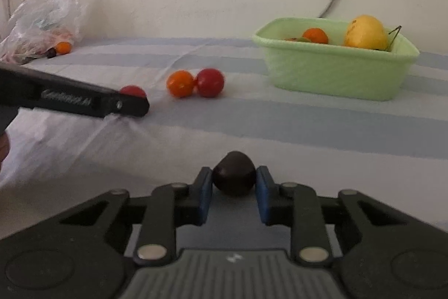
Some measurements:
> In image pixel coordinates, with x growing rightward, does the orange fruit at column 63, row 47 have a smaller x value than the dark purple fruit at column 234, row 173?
yes
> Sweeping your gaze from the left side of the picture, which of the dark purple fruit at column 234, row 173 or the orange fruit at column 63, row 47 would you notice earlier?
the orange fruit
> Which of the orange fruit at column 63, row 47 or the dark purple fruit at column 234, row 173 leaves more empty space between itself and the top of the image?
the dark purple fruit
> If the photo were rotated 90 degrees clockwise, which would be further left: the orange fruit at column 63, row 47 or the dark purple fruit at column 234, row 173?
the dark purple fruit
